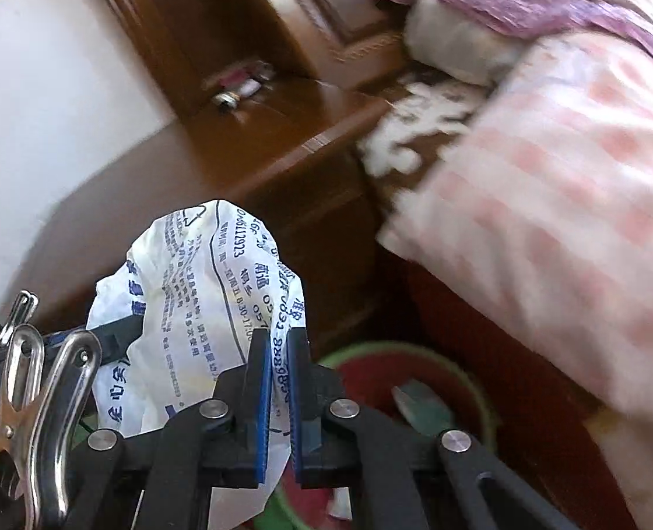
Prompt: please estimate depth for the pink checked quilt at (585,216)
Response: ~13.2 cm

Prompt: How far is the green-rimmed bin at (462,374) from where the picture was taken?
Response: ~35.7 cm

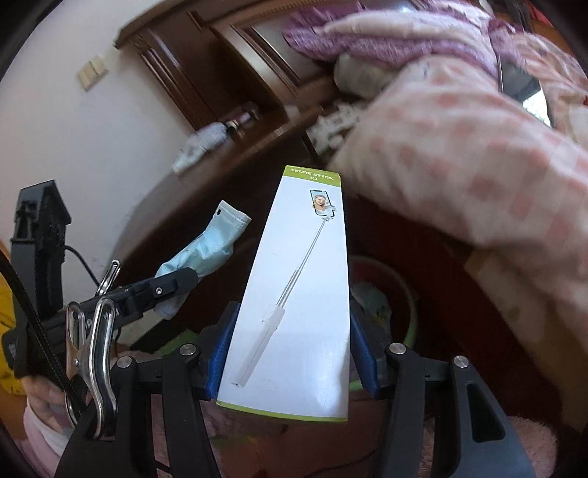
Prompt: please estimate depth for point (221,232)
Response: ~18.5 cm

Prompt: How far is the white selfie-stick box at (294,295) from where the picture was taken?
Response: ~10.9 cm

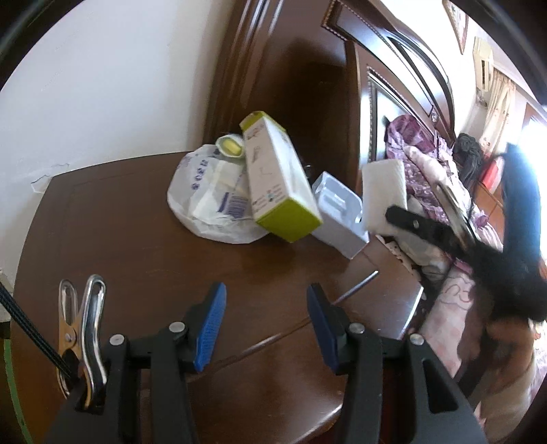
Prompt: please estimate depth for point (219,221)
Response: ~20.1 cm

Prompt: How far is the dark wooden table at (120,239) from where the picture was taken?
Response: ~16.6 cm

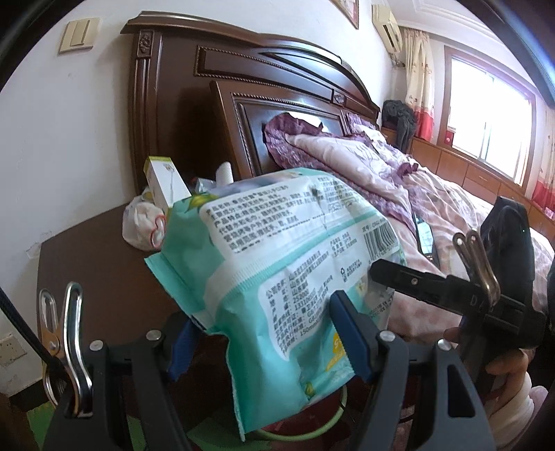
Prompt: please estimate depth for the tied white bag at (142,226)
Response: ~27.6 cm

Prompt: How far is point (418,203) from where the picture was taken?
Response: ~48.0 cm

